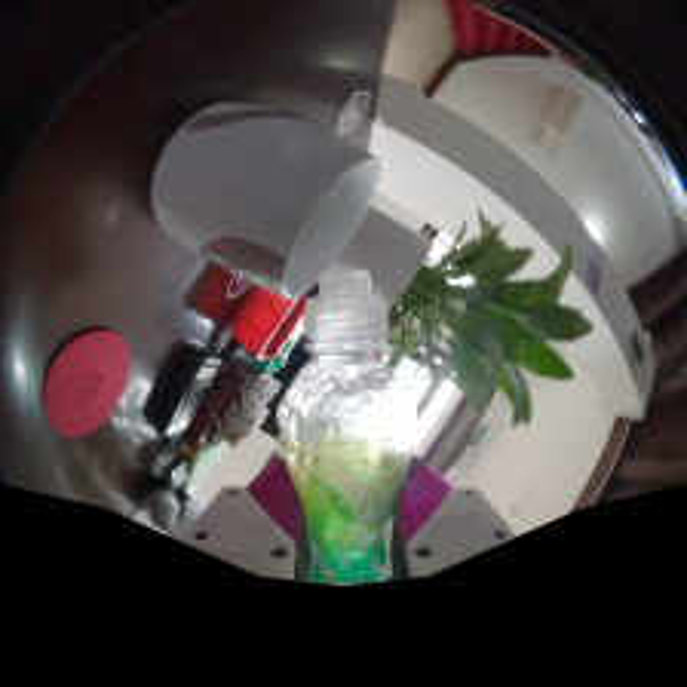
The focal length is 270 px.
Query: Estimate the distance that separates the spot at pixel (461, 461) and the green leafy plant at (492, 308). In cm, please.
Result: 356.6 centimeters
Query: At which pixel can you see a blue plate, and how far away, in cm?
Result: Can't see any blue plate
